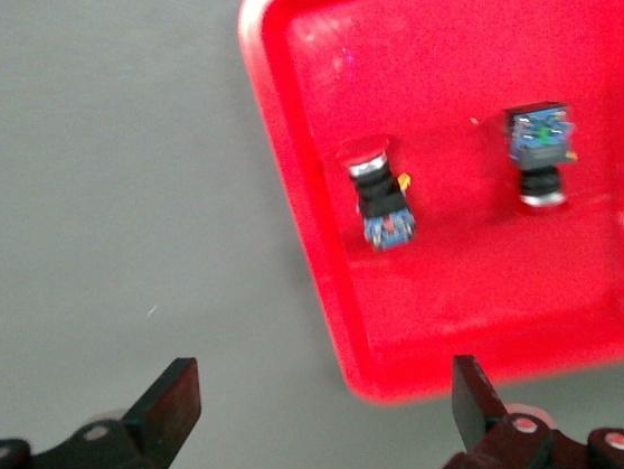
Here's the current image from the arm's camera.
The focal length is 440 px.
If the hand keeps moving straight where it points, how far until the fingertips are level with the red tray at column 409, row 45?
(A) 45mm
(B) 220mm
(C) 129mm
(D) 76mm
Answer: (C)
lateral delta fingertips to the red tray at column 409, row 45
(A) left by 46mm
(B) right by 46mm
Answer: (B)
Vertical offset of the red tray at column 409, row 45 w.r.t. gripper axis, tool frame.
(A) down by 165mm
(B) up by 165mm
Answer: (B)
